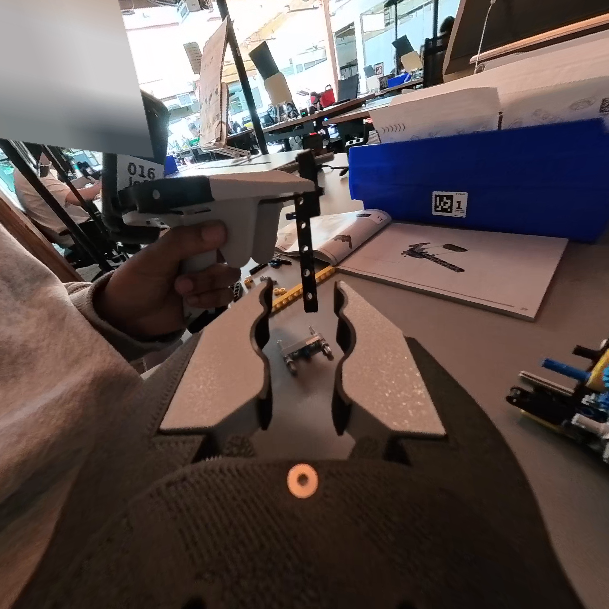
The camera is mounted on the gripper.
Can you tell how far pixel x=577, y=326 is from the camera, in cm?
17.5 cm
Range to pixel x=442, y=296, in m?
0.229 m
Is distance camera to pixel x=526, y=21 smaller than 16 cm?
no
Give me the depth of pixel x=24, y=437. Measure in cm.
12.8 cm
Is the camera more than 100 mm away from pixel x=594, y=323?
yes
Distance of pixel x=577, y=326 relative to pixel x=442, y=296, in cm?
8.6 cm
